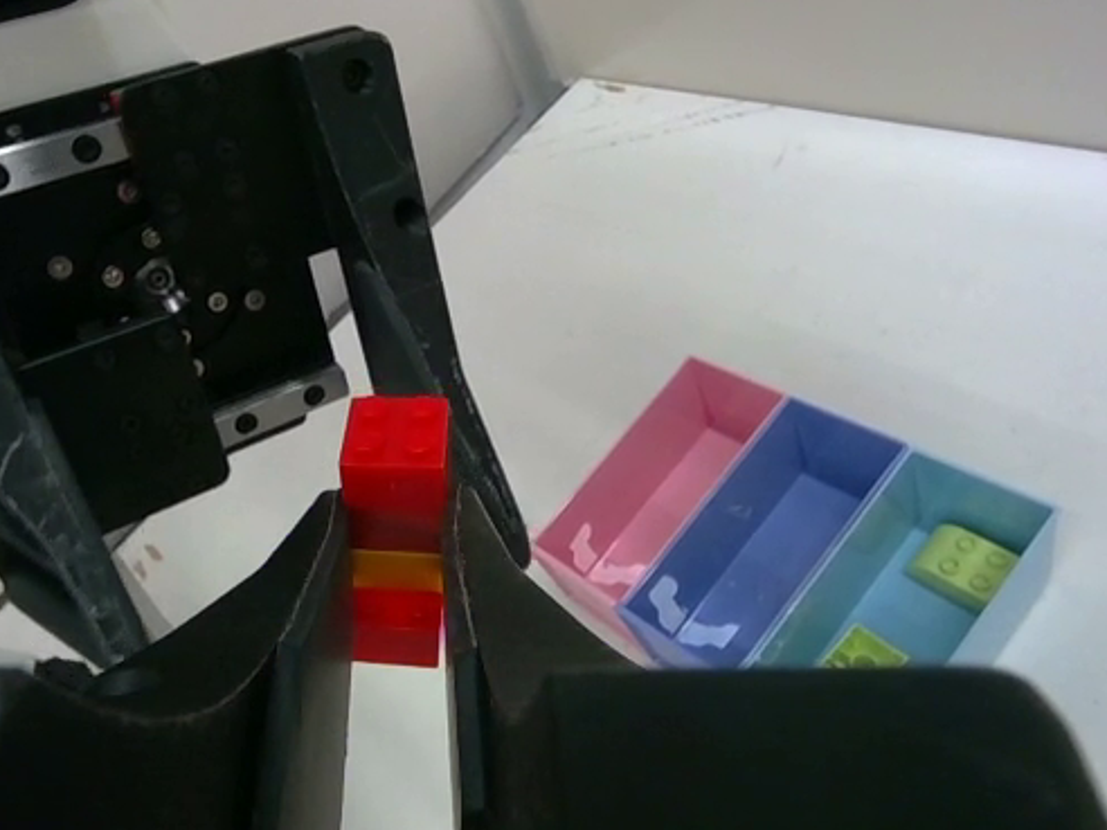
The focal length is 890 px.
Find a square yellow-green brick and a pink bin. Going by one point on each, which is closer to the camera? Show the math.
Square yellow-green brick: pixel (957, 563), depth ≈ 46.8 cm
Pink bin: pixel (671, 457), depth ≈ 60.2 cm
Comparison: 46.8 < 60.2
Closer to the camera: square yellow-green brick
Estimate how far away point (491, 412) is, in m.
0.727
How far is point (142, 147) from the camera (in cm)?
19.5
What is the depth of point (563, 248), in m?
0.814
